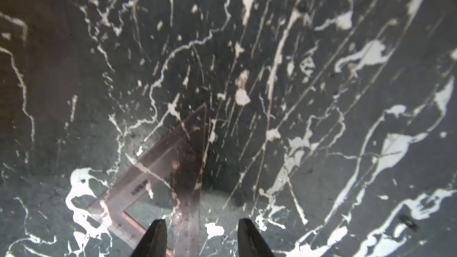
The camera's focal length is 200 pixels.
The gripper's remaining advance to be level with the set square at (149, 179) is 1.7 centimeters.
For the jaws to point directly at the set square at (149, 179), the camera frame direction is up.
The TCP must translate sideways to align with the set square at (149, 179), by 2.9 centimeters left.
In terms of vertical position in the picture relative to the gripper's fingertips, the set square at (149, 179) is further up.
